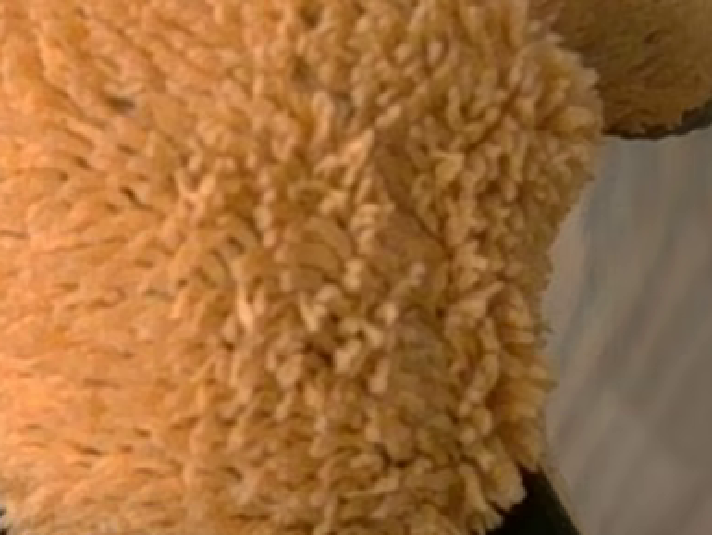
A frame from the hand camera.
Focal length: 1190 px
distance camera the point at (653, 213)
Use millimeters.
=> about 323 millimeters
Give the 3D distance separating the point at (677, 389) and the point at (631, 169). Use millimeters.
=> about 59 millimeters
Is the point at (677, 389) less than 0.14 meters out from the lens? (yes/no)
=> no
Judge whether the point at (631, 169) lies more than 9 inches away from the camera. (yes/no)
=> yes
